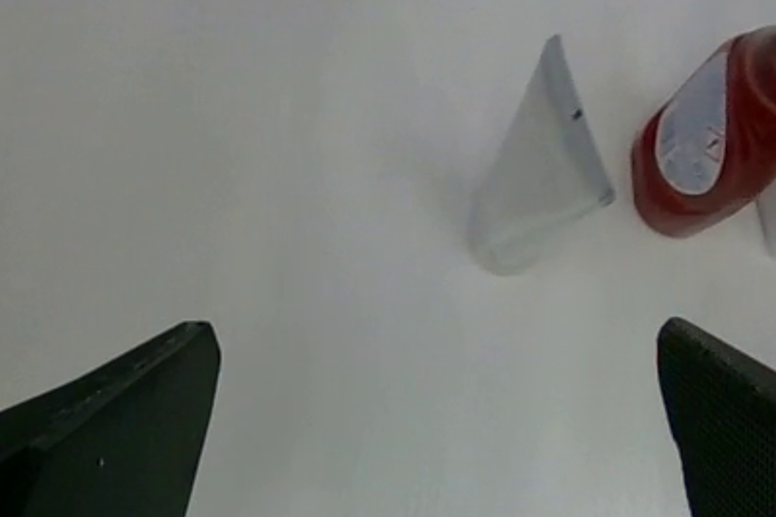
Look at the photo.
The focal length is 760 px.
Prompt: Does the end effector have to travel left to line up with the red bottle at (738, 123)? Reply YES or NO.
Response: NO.

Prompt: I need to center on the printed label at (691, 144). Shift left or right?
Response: Right.

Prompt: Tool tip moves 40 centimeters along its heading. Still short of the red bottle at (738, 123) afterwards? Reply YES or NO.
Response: NO.

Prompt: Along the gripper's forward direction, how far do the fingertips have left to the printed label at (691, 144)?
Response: 24.0 centimeters.

